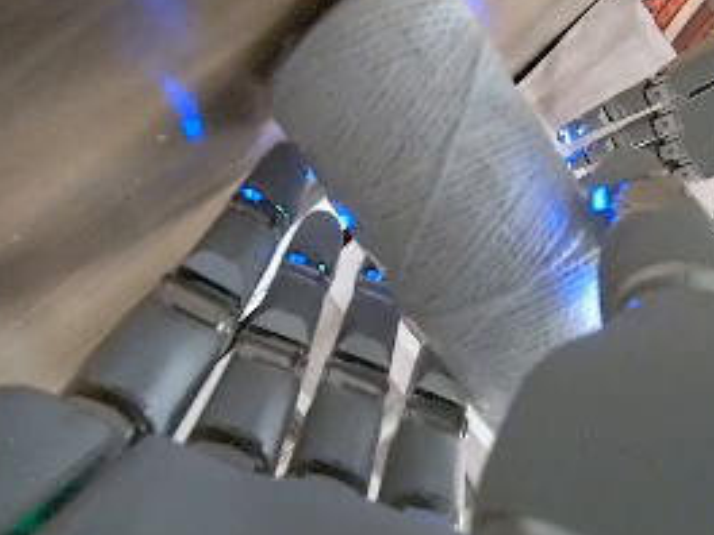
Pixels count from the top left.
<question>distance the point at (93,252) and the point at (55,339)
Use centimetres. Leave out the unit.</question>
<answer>5.4</answer>
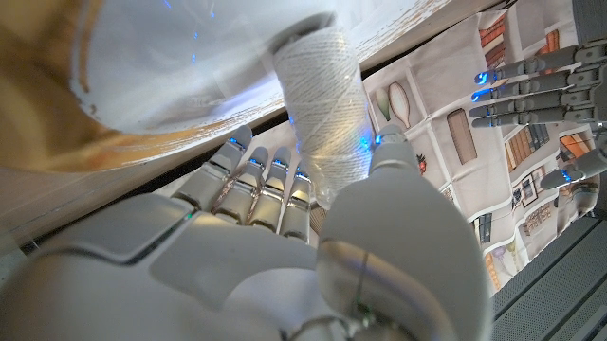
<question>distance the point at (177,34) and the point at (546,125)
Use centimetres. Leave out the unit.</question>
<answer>112.9</answer>
